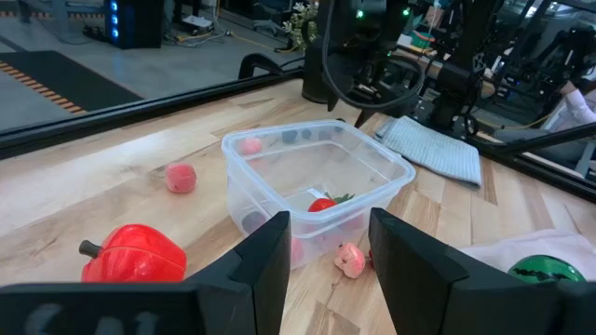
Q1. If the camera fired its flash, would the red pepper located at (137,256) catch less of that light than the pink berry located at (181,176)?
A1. No.

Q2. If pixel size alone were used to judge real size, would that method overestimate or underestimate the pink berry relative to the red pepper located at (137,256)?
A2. Underestimate.

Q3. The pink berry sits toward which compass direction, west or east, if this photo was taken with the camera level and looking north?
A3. West.

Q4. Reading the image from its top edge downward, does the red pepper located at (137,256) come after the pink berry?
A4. Yes.

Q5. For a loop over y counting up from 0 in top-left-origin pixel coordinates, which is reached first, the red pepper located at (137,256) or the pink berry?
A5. The pink berry.

